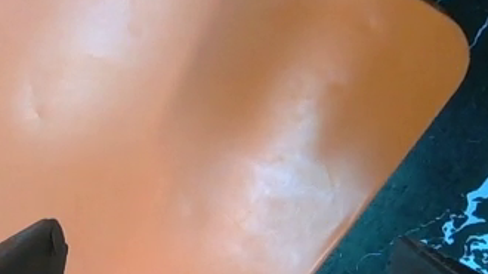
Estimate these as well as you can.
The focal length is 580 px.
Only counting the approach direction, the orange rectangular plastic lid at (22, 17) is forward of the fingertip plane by 9 cm.
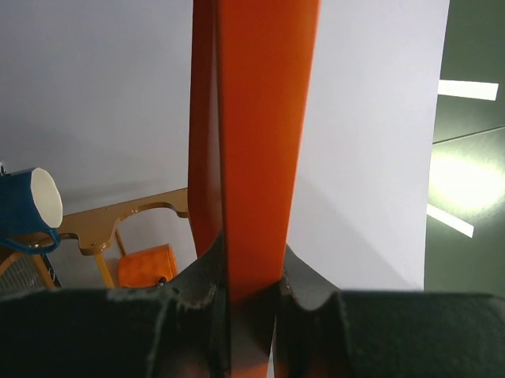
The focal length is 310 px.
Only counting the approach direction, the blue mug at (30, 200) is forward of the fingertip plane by 15 cm.
